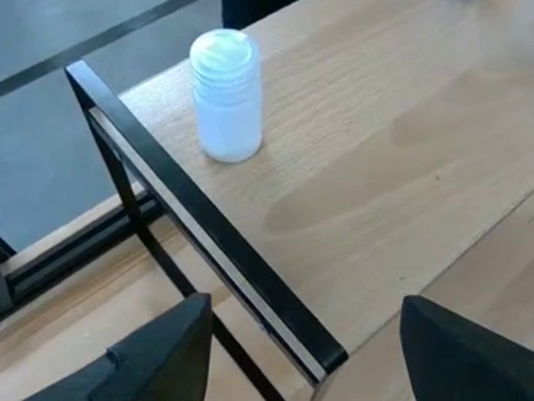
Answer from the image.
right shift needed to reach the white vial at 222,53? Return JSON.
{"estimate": false}
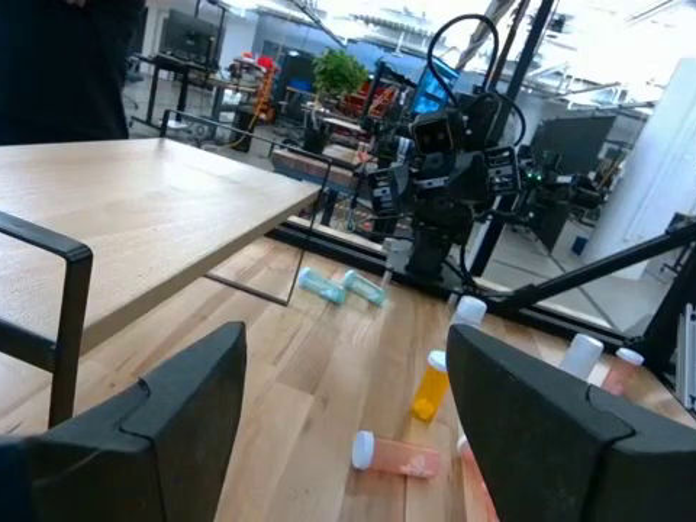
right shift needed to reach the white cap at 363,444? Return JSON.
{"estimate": true}
